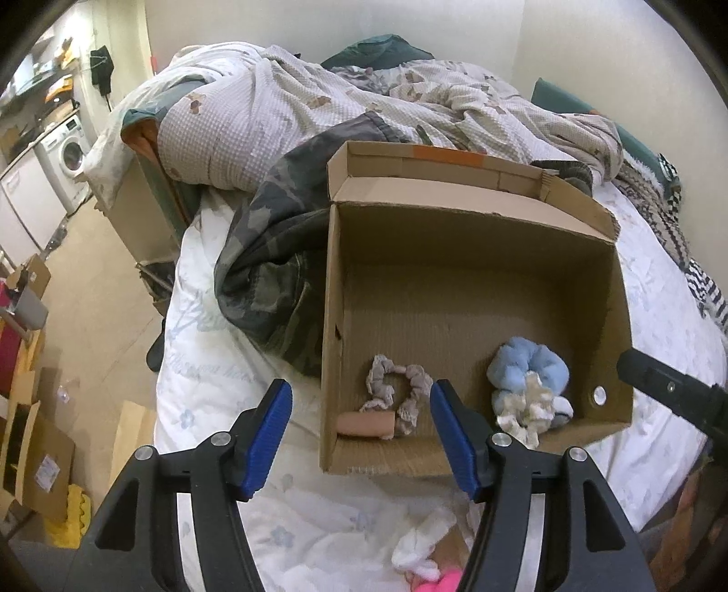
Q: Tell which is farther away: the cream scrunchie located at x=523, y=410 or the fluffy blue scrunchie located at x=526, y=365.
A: The fluffy blue scrunchie
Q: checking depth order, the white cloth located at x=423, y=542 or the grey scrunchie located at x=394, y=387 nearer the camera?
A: The white cloth
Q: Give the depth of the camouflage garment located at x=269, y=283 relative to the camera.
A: 0.270 m
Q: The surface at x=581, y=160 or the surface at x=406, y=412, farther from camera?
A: The surface at x=581, y=160
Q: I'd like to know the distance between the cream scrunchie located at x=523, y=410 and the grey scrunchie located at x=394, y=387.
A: 0.121 m
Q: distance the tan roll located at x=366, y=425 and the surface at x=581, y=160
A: 0.908 m
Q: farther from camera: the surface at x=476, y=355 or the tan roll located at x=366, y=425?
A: The surface at x=476, y=355
